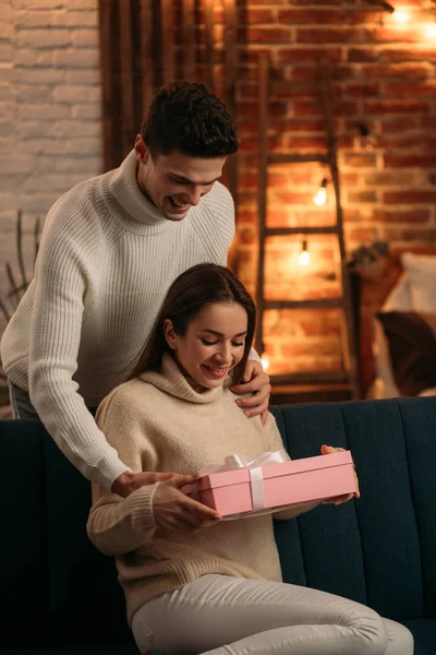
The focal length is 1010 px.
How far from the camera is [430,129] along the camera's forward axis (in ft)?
16.3

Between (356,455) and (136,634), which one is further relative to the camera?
(356,455)

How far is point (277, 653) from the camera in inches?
63.0

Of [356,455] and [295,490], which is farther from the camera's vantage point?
[356,455]

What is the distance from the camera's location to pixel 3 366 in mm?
2229

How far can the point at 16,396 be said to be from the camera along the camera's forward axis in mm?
2199

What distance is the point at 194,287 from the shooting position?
6.32 ft

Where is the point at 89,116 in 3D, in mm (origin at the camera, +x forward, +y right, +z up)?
(4738, -601, 990)

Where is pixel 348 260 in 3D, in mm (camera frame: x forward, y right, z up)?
(4875, 629, 324)

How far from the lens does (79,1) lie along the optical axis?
4.73m

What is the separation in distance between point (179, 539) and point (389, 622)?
0.40 m

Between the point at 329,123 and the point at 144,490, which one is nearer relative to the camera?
the point at 144,490

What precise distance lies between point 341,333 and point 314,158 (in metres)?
0.84

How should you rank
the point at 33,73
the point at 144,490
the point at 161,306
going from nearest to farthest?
the point at 144,490
the point at 161,306
the point at 33,73

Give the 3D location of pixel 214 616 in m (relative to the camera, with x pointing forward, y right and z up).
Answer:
(1.68, -0.01, -0.48)

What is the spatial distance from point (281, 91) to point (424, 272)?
111 centimetres

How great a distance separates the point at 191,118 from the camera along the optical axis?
5.63 feet

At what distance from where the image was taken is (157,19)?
15.7 feet

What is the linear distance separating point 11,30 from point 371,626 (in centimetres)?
378

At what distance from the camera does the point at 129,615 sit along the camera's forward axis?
1.81 m

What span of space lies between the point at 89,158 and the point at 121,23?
65cm

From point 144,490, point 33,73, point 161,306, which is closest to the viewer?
point 144,490

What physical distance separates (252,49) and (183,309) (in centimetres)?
325
